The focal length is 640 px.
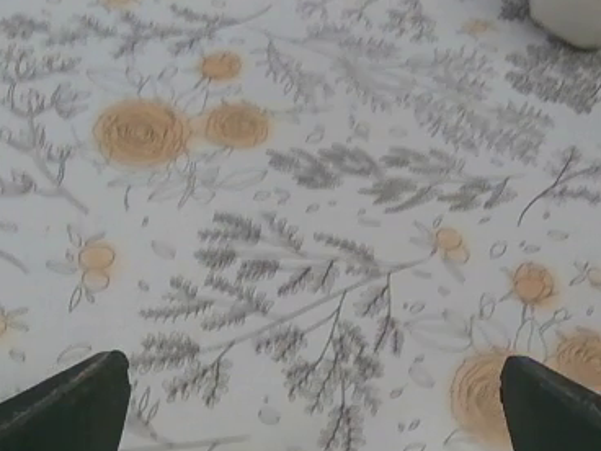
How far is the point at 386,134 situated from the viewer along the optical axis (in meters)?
0.296

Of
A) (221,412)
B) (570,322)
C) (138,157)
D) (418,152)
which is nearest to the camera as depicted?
(221,412)

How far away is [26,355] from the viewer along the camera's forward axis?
21.2 cm

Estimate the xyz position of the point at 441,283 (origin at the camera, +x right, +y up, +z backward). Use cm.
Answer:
(5.6, -2.3, -25.0)

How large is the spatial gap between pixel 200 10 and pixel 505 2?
6.80 inches

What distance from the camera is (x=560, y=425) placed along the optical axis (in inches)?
4.35

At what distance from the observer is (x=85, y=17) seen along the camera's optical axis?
320 millimetres

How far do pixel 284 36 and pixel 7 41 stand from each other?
0.422 ft

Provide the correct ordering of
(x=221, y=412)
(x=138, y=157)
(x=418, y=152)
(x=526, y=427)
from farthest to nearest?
(x=418, y=152)
(x=138, y=157)
(x=221, y=412)
(x=526, y=427)

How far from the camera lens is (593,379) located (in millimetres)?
231

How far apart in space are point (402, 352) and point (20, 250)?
5.68 inches

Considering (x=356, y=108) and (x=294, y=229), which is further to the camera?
(x=356, y=108)

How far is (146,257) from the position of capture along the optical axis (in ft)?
0.790

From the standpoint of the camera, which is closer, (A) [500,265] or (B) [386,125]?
(A) [500,265]

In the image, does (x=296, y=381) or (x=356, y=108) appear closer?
(x=296, y=381)

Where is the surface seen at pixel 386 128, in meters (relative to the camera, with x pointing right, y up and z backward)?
(0.040, 0.044, -0.299)

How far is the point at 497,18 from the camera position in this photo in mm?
363

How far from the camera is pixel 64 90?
11.33 inches

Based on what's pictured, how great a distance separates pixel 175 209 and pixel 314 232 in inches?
2.18

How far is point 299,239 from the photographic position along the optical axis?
255 millimetres

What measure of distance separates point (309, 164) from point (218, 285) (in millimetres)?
72

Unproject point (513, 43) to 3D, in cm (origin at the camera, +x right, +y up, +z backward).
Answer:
(11.5, 9.7, -35.2)

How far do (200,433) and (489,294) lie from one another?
4.85 inches
